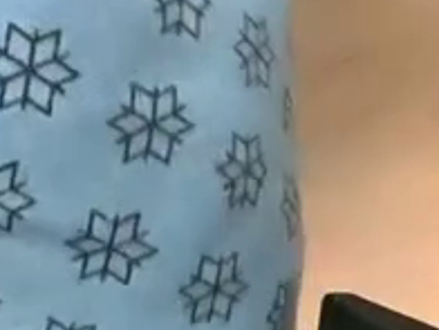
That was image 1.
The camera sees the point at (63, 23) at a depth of 9.0 centimetres.
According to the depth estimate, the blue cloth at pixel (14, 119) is 9.0 centimetres from the camera.
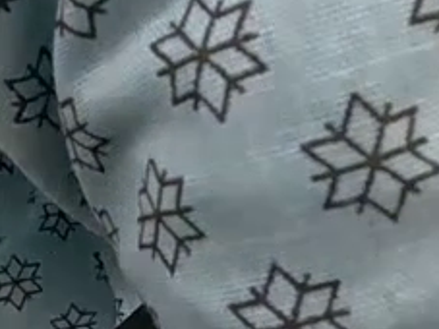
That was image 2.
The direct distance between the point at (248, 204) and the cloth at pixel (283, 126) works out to 0.8 centimetres.
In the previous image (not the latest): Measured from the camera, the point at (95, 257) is 9.8 centimetres away.
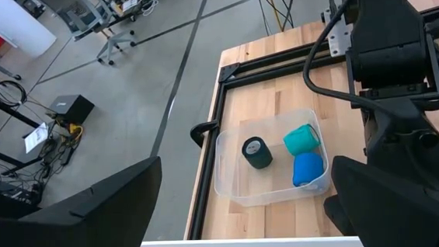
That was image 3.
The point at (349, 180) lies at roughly 9.2 centimetres from the camera.
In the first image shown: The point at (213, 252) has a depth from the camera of 10.5 centimetres.
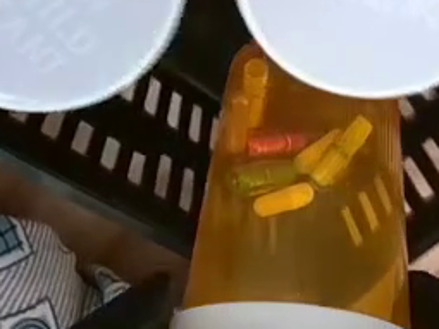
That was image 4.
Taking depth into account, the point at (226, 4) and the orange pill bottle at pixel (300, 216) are 7.3 centimetres apart.
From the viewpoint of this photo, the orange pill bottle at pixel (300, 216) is 8.8 centimetres away.
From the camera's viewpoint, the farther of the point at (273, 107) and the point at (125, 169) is the point at (125, 169).
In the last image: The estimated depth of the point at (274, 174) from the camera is 9.3 centimetres.
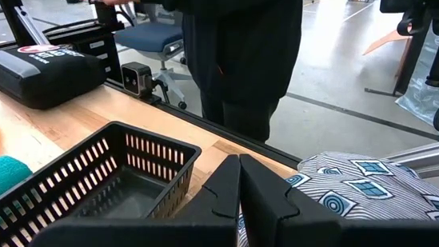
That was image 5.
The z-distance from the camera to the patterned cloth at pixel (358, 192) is 17.1 centimetres.
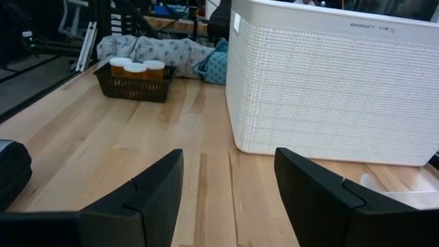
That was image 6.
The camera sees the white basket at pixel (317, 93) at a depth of 33.3 centimetres.
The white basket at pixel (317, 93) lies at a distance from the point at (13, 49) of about 355.3 centimetres.
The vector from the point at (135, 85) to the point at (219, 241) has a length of 34.0 centimetres.
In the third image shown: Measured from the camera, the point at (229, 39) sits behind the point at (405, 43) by 229.5 centimetres.
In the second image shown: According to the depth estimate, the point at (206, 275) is 6.0 centimetres from the camera.
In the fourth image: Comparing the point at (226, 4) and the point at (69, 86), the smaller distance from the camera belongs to the point at (69, 86).
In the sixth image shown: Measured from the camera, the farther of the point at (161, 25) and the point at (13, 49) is the point at (13, 49).
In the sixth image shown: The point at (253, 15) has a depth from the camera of 27.3 centimetres.
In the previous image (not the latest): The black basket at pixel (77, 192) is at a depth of 24.6 centimetres.
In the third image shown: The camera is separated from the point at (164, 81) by 266.6 centimetres.
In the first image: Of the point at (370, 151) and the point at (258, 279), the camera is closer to the point at (258, 279).
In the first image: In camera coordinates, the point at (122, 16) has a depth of 9.3 centimetres.
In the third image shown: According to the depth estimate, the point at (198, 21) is 306.5 centimetres from the camera.
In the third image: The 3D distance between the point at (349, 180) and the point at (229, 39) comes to 257.9 centimetres.
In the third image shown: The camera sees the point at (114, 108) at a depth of 286.6 centimetres.
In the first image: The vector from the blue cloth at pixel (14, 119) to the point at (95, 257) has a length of 2.2 centimetres.
